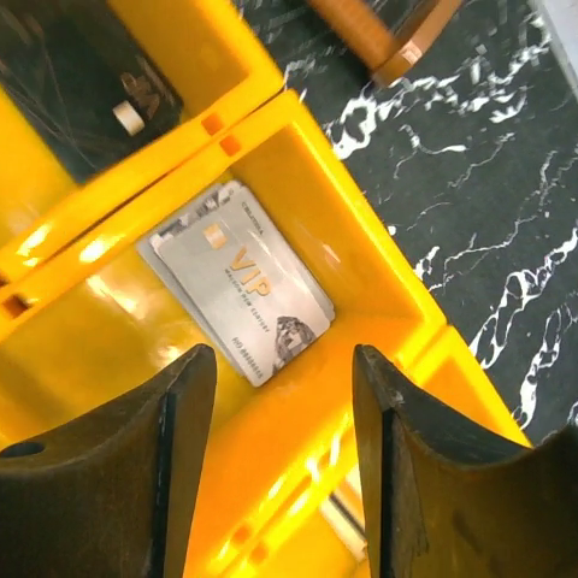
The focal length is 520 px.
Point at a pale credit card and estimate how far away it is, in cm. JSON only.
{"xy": [230, 259], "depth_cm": 25.7}
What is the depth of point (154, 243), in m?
0.242
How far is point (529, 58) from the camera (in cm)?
35.5
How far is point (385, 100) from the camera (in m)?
0.306
